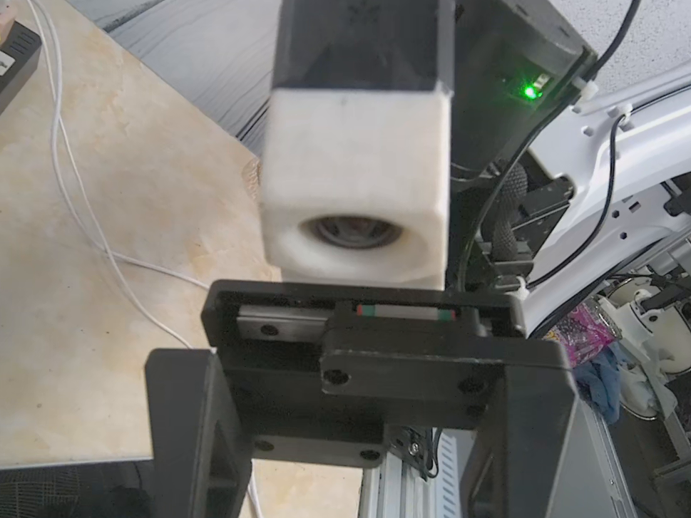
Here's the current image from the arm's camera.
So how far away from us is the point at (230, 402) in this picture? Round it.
About 0.14 m.
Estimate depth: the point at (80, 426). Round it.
About 0.32 m.
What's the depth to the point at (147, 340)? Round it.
About 0.39 m.
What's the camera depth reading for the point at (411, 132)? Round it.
About 0.07 m.
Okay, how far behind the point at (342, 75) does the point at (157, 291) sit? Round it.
About 0.36 m.
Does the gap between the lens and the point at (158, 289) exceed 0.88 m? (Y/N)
N.
